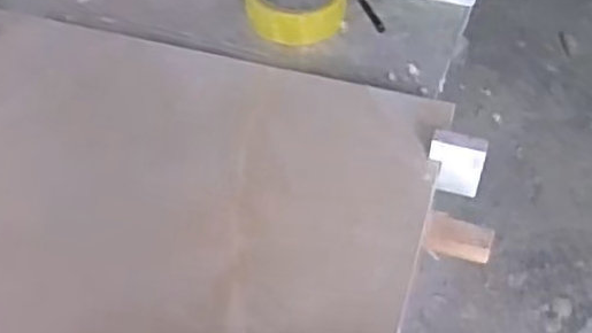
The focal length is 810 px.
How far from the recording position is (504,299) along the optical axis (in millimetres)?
1546

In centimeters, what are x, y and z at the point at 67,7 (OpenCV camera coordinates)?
(-22.6, -15.8, 80.2)

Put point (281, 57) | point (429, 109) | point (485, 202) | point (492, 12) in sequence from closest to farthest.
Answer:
point (429, 109) → point (281, 57) → point (485, 202) → point (492, 12)

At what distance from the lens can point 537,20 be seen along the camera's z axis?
204.9 cm

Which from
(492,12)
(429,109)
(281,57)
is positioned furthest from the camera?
(492,12)

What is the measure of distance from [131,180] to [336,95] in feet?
0.590

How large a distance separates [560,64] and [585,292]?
1.942 ft

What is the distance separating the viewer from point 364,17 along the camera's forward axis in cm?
78.6

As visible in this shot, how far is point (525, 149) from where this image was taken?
70.72 inches

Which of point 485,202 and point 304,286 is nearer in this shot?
point 304,286

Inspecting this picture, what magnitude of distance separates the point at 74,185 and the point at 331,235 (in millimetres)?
191

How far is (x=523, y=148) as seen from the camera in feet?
5.897

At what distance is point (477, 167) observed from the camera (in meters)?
0.611

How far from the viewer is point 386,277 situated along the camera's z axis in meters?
0.553

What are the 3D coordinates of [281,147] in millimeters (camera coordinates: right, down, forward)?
(-12, -15, 630)

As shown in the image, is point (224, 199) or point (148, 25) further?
point (148, 25)

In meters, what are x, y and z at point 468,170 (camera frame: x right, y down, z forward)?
(0.130, 0.003, 0.614)

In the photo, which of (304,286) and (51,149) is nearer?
(304,286)

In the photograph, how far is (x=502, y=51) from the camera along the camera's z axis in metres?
1.950

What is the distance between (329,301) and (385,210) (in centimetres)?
9.0

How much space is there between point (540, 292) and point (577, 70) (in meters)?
0.601

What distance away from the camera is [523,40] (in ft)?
6.480

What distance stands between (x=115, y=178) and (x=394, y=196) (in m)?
0.206
